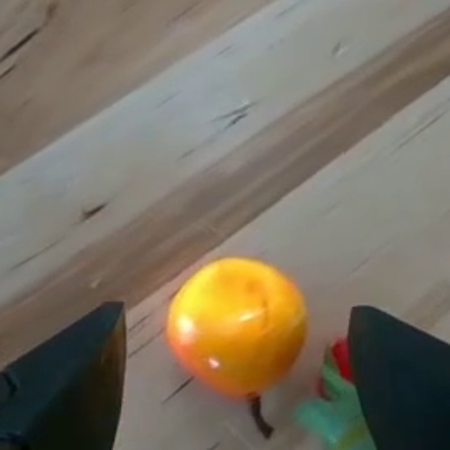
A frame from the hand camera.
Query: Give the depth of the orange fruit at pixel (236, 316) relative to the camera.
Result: About 11.6 centimetres.
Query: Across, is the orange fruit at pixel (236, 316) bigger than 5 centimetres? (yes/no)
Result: No.
